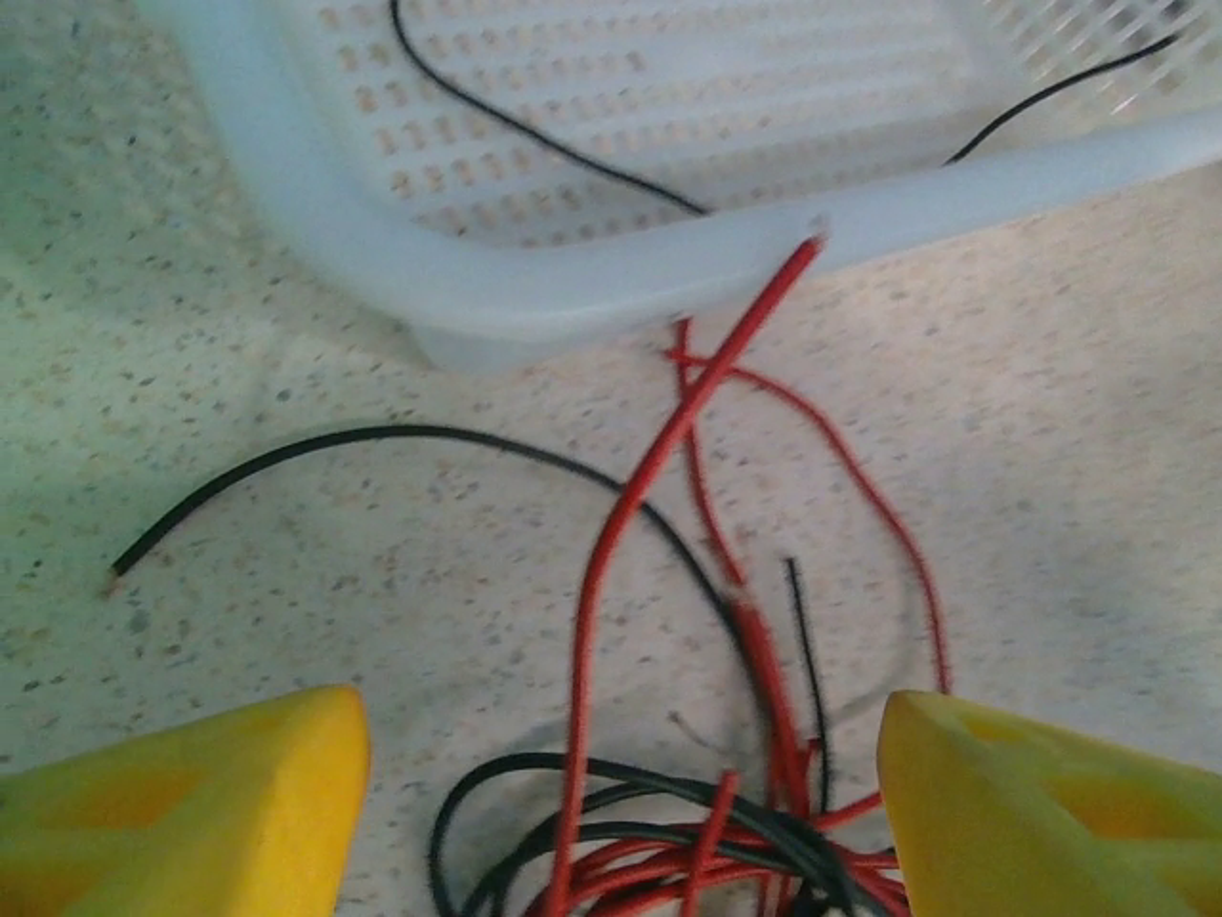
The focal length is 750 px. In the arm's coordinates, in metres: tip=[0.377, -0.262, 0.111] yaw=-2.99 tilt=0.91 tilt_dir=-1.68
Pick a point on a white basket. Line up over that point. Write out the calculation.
White basket: at (791, 113)
Going straight down, the gripper lands at: (497, 747)
Error right in the picture ~ 0.091 m
Error up in the picture ~ 0.218 m
Picture right, in the arm's axes = (cos(yaw), sin(yaw)) = (cos(-2.99), sin(-2.99)) = (-0.989, -0.151)
Picture up, in the arm's axes = (-sin(yaw), cos(yaw)) = (0.151, -0.989)
Move = error right * picture right + error up * picture up = 0.091 * (-0.989, -0.151) + 0.218 * (0.151, -0.989) = (-0.057, -0.229) m
Target = tip + move = (0.377, -0.262) + (-0.057, -0.229) = (0.320, -0.491) m
Distance to move = sqrt((-0.057)**2 + (-0.229)**2) = 0.236 m
Lined up before the move (within 0.02 m)? 0.236 >= 0.02, so no
